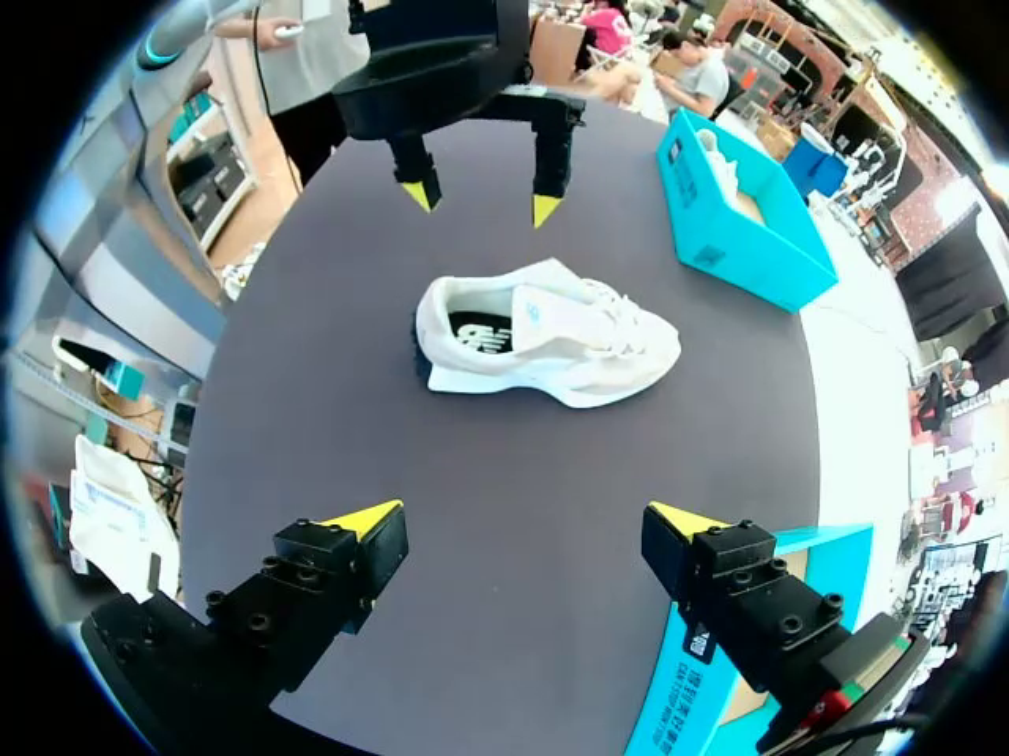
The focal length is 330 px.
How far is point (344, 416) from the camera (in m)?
0.32
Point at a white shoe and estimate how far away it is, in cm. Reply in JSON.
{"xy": [538, 326], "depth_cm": 28.1}
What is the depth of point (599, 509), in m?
0.33
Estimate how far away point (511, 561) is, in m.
0.30
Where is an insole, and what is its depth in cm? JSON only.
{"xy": [484, 331], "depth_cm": 32.9}
